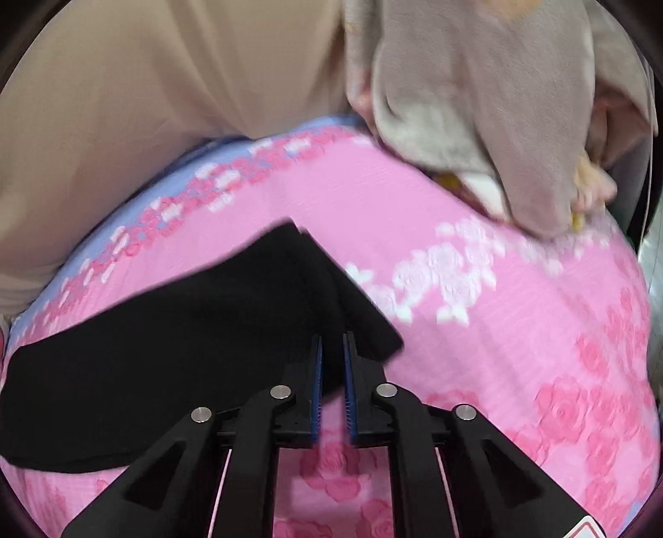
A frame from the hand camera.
Query: Does point (382, 226) lie farther from the camera than point (332, 110)?
Result: no
Query: What distance is point (289, 342) from the camera at (millimetres)? Roughly is fine.
Result: 136
Query: How far back from the lens is point (436, 240) (millimetres)? Roughly is fine.
Result: 169
Query: What depth does the camera see point (496, 260) at (millimetres)? Roughly is fine.
Result: 147
Query: i need the depth for point (344, 253)
In millimetres, please. Roughly is fine.
Result: 180
Query: How far from the camera would you say point (256, 205) is (millimetres)? Roughly is fine.
Result: 246
